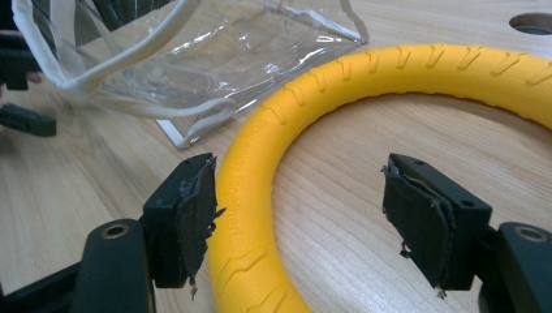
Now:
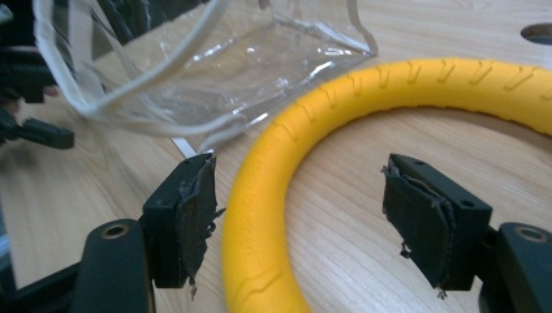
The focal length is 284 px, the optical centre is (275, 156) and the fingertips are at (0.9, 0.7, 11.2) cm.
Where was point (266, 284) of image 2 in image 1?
[251, 263]
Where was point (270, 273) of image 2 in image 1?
[255, 253]
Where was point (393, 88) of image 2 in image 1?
[383, 73]
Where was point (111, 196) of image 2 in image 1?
[97, 182]
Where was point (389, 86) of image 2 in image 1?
[379, 71]
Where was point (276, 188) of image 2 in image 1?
[264, 172]
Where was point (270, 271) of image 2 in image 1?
[255, 252]
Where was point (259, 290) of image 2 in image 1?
[244, 269]
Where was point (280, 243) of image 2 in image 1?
[267, 225]
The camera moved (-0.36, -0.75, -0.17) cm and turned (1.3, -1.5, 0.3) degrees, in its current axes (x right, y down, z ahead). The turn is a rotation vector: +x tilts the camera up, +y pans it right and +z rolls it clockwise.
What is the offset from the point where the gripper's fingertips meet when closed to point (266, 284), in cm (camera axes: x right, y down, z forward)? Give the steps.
Match in image 1: (251, 263)
Lens distortion: small
Without the rotation = (251, 263) rotated by (-1.3, 1.5, -0.3) degrees = (259, 270)
Parallax in y = 270 - 284 = -14 px
Pixels from centre = 270 - 156 = 114 px
Depth = (focal length · move down - pixels from centre · move ahead) / parallax = (284 · (-0.75) - 114 · (-0.17)) / (-14) = (-213 - (-19.38)) / (-14) = -193.62 / (-14) = 13.8 cm
Right of the camera = (x - centre x) · depth / focal length = (266 - 275) · 13.8 / 284 = -0.4 cm
Down from the camera = (y - centre y) · depth / focal length = (284 - 156) · 13.8 / 284 = 6.2 cm
Offset = (right, down, depth) - fingertips = (-0.4, 6.2, 13.8) - (0.9, 0.7, 11.2) = (-1.3, 5.5, 2.6) cm
Between the fingers? no
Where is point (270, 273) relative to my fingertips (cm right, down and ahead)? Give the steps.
Match in image 1: (255, 253)
Lens distortion: small
Without the rotation = (255, 253) rotated by (-1.3, 1.5, -0.3) degrees = (263, 260)
Parallax in y = 260 - 273 = -13 px
Pixels from centre = 260 - 156 = 104 px
Depth = (focal length · move down - pixels from centre · move ahead) / parallax = (284 · (-0.75) - 104 · (-0.17)) / (-13) = (-213 - (-17.68)) / (-13) = -195.32 / (-13) = 15.0 cm
Right of the camera = (x - centre x) · depth / focal length = (270 - 275) · 15.0 / 284 = -0.3 cm
Down from the camera = (y - centre y) · depth / focal length = (273 - 156) · 15.0 / 284 = 6.2 cm
Offset = (right, down, depth) - fingertips = (-0.3, 6.2, 15.0) - (0.9, 0.7, 11.2) = (-1.2, 5.5, 3.8) cm
Between the fingers? no
